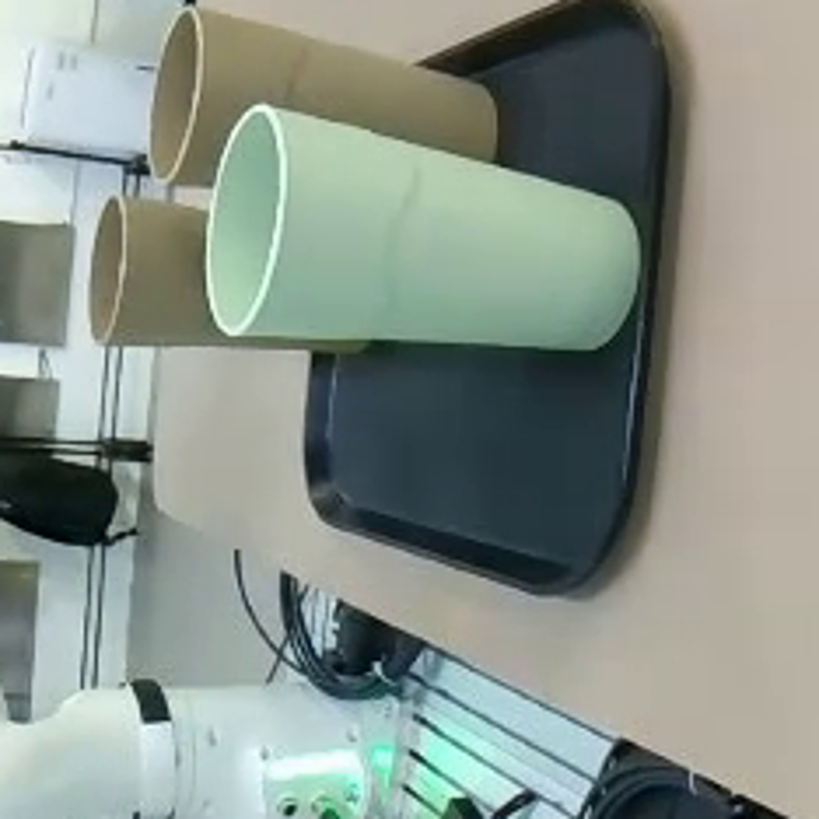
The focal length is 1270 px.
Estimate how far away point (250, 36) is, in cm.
54.3
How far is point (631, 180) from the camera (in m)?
0.497
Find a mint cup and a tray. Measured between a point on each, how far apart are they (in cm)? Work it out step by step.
Mint cup: at (418, 253), depth ≈ 45.0 cm
Tray: at (505, 432), depth ≈ 59.0 cm
Difference in the image plane ≈ 7.1 cm
Depth difference = 59.0 − 45.0 = 14.0 cm
Straight-line distance = √(difference in the image plane² + depth difference²) = √(7.1² + 14.0²) = 15.7 cm
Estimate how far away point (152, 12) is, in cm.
428.4
